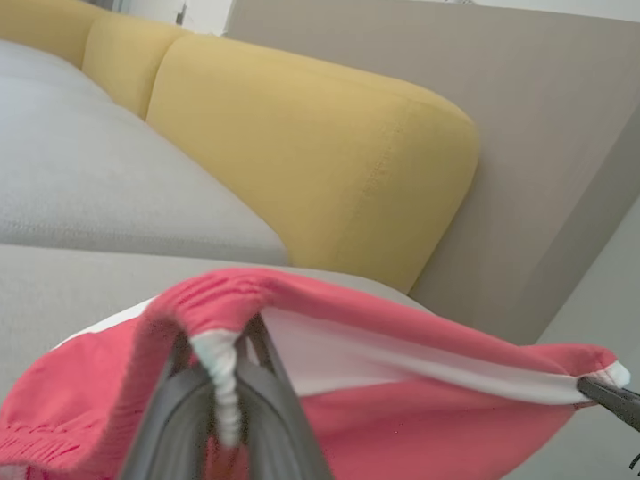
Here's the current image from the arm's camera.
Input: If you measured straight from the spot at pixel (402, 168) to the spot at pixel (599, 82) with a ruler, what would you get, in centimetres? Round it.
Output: roughly 37cm
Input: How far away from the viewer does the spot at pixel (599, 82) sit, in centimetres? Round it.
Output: roughly 88cm
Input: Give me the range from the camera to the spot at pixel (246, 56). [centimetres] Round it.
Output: roughly 119cm
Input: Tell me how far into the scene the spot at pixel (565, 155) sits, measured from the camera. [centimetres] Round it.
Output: roughly 90cm
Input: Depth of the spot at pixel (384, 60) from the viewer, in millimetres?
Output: roughly 1232mm
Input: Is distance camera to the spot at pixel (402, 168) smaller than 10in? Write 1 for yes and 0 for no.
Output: 0
